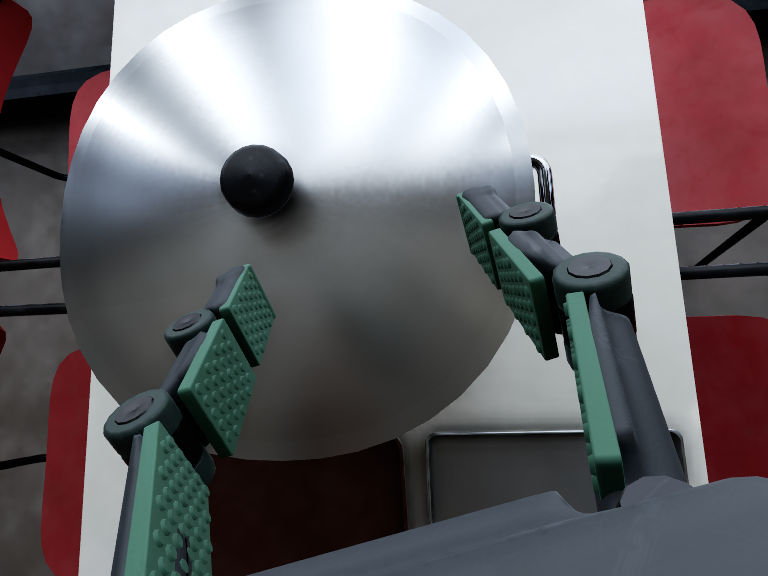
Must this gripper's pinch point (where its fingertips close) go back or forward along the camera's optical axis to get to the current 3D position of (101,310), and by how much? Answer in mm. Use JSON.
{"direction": "forward", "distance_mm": 158}

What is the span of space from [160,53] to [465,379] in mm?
315

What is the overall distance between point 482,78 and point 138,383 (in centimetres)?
29.9

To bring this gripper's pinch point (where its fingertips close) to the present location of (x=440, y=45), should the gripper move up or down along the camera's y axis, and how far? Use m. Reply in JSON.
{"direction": "up", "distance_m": 0.158}

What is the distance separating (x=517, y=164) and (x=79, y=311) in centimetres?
30.8

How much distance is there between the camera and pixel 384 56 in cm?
32.3

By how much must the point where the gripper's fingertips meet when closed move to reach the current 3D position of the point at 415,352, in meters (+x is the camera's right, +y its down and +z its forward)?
(0.026, 0.042, 0.123)

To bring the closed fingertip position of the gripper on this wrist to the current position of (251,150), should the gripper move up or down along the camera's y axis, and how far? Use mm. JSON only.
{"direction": "up", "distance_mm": 76}

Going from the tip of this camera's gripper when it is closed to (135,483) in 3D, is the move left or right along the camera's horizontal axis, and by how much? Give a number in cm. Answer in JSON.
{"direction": "left", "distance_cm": 4.0}

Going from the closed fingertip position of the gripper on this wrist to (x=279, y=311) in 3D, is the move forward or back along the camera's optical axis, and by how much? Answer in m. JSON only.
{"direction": "forward", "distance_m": 0.129}

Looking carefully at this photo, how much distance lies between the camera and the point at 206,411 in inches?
4.85

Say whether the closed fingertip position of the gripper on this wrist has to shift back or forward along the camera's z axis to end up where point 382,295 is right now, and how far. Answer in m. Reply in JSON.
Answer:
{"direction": "forward", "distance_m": 0.124}

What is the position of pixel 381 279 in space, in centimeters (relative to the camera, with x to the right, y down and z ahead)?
(-0.1, -0.5, 29.5)

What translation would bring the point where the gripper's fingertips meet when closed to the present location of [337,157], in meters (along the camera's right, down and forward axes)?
(-0.022, -0.078, 0.137)

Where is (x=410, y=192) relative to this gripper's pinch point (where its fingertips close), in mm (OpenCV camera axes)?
(23, -55, 131)

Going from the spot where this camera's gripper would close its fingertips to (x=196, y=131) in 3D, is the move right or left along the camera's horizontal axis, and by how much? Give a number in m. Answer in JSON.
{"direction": "left", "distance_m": 0.117}

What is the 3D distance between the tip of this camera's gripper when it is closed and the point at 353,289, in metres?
0.126

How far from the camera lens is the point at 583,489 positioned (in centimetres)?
55.7

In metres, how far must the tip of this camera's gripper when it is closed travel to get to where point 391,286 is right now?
0.125

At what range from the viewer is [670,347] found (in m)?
0.572
